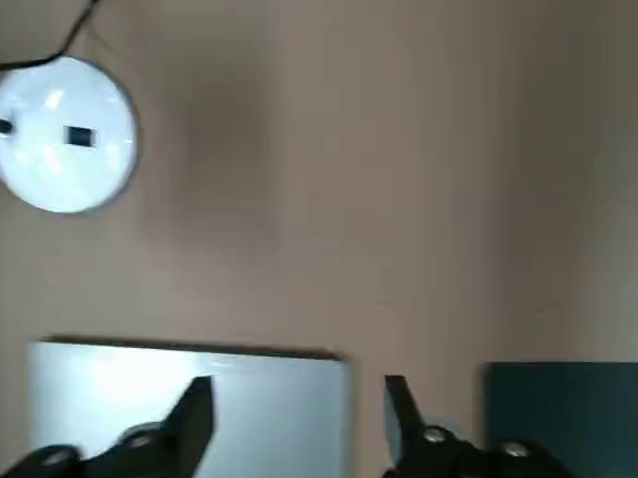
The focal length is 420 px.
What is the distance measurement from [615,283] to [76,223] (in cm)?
48.5

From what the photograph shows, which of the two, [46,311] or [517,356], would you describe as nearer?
[517,356]

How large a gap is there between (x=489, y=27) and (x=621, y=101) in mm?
121

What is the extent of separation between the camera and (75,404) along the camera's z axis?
1.355ft

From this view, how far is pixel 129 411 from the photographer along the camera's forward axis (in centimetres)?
40.6

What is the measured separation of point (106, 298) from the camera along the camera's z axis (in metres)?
0.40

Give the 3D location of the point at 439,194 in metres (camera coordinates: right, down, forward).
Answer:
(0.103, -0.038, 0.357)

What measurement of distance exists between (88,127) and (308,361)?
0.29 metres

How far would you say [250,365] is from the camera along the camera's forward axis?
387 millimetres

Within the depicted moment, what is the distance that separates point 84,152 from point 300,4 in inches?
9.11

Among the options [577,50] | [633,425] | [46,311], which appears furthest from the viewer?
[46,311]

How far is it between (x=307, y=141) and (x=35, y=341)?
33.3cm

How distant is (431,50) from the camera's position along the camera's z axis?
0.35 metres

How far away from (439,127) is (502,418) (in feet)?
0.86

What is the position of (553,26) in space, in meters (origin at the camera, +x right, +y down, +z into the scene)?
(0.189, -0.171, 0.334)

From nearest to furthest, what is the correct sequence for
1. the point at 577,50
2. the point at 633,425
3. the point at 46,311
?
the point at 577,50 < the point at 633,425 < the point at 46,311

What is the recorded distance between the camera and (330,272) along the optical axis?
37.4cm

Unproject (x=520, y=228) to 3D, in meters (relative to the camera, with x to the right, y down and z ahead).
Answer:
(0.170, -0.009, 0.351)

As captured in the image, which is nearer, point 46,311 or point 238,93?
point 238,93

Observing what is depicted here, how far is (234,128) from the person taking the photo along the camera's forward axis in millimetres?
372

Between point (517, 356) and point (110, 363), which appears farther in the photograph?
point (110, 363)

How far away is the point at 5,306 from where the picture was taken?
1.366 feet

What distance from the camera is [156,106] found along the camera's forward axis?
1.241 feet
